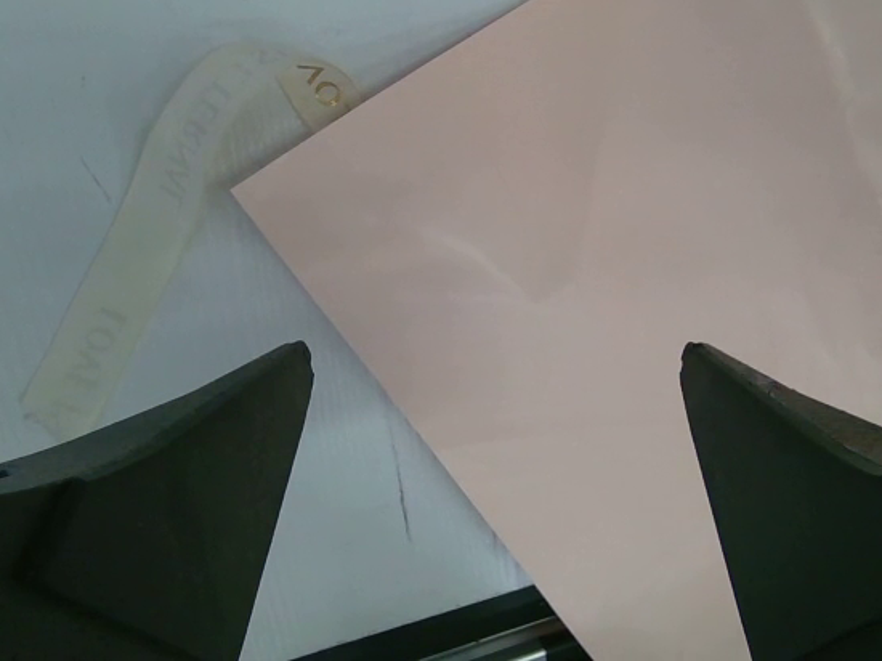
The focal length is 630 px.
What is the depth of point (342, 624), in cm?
28.4
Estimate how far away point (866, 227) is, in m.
0.33
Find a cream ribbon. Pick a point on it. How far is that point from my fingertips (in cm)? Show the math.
Where the fingertips would meet: at (493, 358), depth ≈ 14.9 cm
Cream ribbon: at (252, 100), depth ≈ 23.4 cm
Forward = object depth - fingertip depth = 23.4 - 14.9 = 8.5 cm
Right of the fingertips ≈ -9.1 cm
Down from the fingertips ≈ -8.7 cm
Straight-line distance = √(forward² + right² + down²) = √(8.5² + (-9.1)² + (-8.7)²) = 15.2 cm
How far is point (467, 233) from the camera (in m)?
0.27
